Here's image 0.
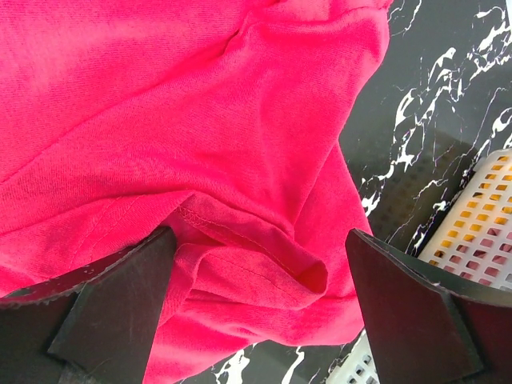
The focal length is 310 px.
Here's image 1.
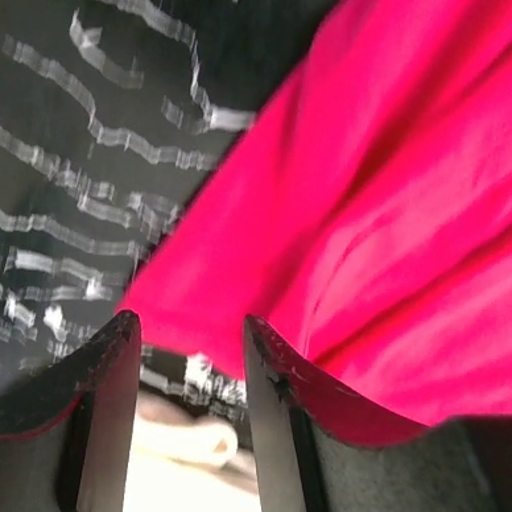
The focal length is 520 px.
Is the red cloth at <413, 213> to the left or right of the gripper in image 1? Right.
